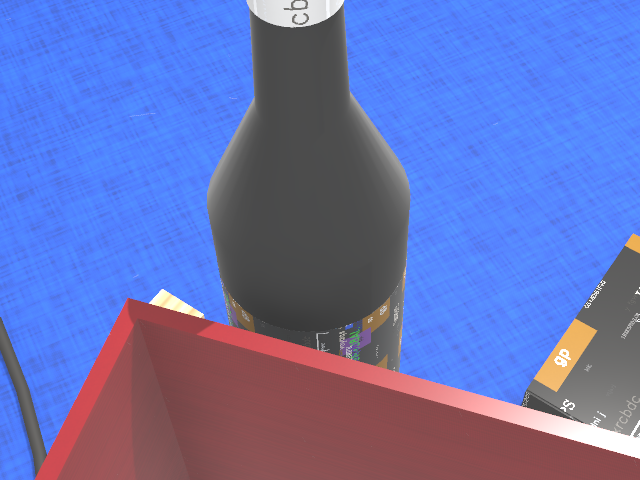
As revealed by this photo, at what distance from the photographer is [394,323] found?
0.435 metres

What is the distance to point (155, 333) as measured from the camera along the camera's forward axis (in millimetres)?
391

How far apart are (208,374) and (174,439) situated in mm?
74

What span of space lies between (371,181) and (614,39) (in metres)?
0.393

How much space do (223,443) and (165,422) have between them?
0.027 m

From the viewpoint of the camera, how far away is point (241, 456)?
0.461 m

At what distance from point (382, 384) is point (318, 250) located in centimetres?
5.1

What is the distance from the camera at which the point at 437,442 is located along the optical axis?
388 mm

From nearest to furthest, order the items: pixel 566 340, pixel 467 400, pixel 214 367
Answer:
1. pixel 467 400
2. pixel 214 367
3. pixel 566 340

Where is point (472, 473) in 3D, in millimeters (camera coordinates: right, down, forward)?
(57, 88, 399)

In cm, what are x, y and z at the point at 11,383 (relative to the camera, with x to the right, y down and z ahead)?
(-16.4, 7.6, 56.4)

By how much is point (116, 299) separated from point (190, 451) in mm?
143

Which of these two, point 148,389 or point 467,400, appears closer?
point 467,400

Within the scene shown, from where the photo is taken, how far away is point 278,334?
0.409 m

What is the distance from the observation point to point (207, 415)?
43.7 cm

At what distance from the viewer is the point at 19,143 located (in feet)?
2.173

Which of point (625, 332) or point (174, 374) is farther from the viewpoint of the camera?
point (625, 332)

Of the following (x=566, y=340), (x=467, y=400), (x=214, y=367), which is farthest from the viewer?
(x=566, y=340)

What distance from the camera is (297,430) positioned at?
420mm

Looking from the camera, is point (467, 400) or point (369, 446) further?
point (369, 446)

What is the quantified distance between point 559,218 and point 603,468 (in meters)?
0.273

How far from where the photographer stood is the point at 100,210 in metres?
0.630

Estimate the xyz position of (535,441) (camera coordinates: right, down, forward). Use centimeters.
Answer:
(7.4, 6.9, 36.2)
